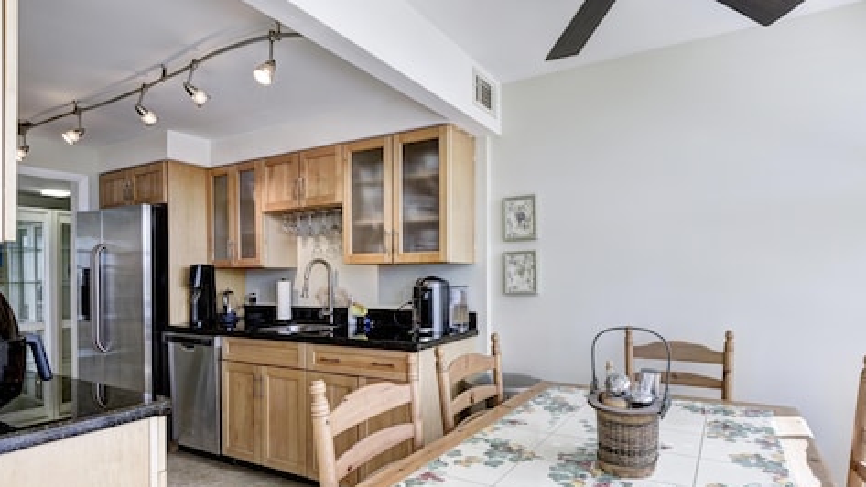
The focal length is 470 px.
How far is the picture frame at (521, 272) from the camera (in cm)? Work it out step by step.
Edges: (520, 250), (519, 295)
Physical size ≈ 28.9 cm
Size in the image = √((520 - 519)² + (295 - 250)²) = 45 px
Distance = focal length × physical size / size in the image = 470 × 28.9 / 45 = 301.8 cm
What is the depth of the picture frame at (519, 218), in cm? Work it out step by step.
Edges: (519, 195), (519, 241)
Physical size ≈ 29.1 cm
Size in the image = 241 - 195 = 46 px
Distance = focal length × physical size / size in the image = 470 × 29.1 / 46 = 297.3 cm
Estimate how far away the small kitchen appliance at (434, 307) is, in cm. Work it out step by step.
Edges: (432, 276), (431, 337)
Physical size ≈ 38.0 cm
Size in the image = √((432 - 431)² + (337 - 276)²) = 61 px
Distance = focal length × physical size / size in the image = 470 × 38.0 / 61 = 292.8 cm
